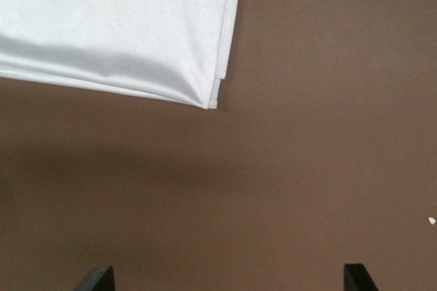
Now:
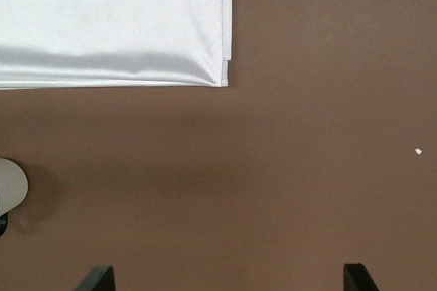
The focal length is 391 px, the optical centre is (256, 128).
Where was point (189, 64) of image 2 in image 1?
[173, 76]
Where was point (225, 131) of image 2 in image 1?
[204, 162]
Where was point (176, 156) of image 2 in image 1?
[141, 184]
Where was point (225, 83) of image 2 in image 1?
[213, 105]
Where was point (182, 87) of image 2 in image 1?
[161, 101]
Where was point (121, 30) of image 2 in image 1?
[96, 21]
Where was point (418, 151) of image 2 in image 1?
[432, 221]
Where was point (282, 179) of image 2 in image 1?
[265, 230]
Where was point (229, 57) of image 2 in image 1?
[223, 75]
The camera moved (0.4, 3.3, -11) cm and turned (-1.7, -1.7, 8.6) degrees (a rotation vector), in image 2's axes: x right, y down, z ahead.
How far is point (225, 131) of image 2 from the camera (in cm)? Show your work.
In image 1: (204, 162)
Lens distortion: small
Without the rotation = (204, 162) rotated by (1.7, 1.7, -8.6) degrees = (221, 157)
Shift in y = 157 − 131 = 26 px
Pixels from centre = 157 − 128 = 29 px
Depth = (focal length × move down − pixels from centre × move ahead) ÷ shift = (391 × 3.3 − 29 × (-11)) ÷ 26 = (1290.3 − (-319)) ÷ 26 = 1609.3 ÷ 26 = 61.9 cm
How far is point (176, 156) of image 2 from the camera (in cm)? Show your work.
In image 1: (141, 184)
Lens distortion: small
Without the rotation = (141, 184) rotated by (1.7, 1.7, -8.6) degrees = (163, 187)
Shift in y = 187 − 156 = 31 px
Pixels from centre = 187 − 128 = 59 px
Depth = (focal length × move down − pixels from centre × move ahead) ÷ shift = (391 × 3.3 − 59 × (-11)) ÷ 31 = (1290.3 − (-649)) ÷ 31 = 1939.3 ÷ 31 = 62.6 cm
